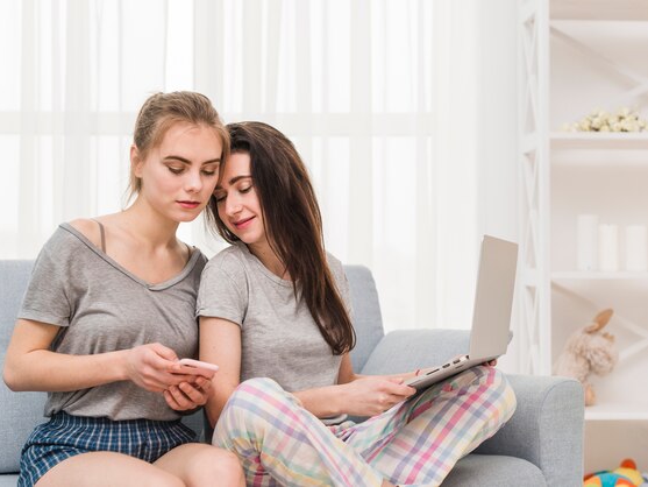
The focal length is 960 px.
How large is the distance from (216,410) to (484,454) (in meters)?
0.58

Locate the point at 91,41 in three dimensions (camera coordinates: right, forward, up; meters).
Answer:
(-0.75, 3.09, 0.65)

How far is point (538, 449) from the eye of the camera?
6.18 ft

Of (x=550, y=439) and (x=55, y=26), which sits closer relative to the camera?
(x=550, y=439)

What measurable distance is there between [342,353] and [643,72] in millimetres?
1828

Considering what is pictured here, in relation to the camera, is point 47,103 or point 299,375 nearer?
point 299,375

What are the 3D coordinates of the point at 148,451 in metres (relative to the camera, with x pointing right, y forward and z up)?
(-0.31, 1.70, -0.37)

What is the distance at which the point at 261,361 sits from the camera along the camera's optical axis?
1.82m

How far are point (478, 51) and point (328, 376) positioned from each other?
1643mm

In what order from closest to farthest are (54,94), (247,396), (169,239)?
(247,396), (169,239), (54,94)

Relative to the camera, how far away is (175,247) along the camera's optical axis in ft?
6.17

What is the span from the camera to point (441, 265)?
10.5ft

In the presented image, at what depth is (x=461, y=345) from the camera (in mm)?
2120

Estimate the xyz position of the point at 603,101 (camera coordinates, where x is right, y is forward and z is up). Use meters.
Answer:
(0.94, 3.22, 0.48)

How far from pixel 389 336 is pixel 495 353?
63 cm

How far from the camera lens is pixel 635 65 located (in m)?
3.23

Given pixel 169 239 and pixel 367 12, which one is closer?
pixel 169 239

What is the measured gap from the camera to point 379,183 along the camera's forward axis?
3.17 metres

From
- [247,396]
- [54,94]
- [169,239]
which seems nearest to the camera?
[247,396]

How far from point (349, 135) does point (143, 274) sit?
1496mm

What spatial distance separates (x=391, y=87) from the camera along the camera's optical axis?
3.18m

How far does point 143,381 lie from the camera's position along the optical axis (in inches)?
60.5

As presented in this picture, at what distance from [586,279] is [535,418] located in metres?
1.27
